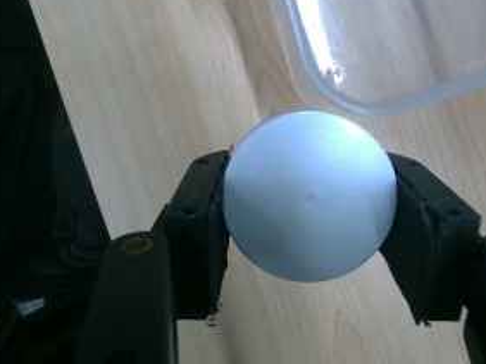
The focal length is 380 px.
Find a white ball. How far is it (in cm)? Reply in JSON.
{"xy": [311, 194], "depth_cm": 8.5}
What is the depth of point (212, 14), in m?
0.254
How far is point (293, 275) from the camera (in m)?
0.087
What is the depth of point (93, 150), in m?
0.257
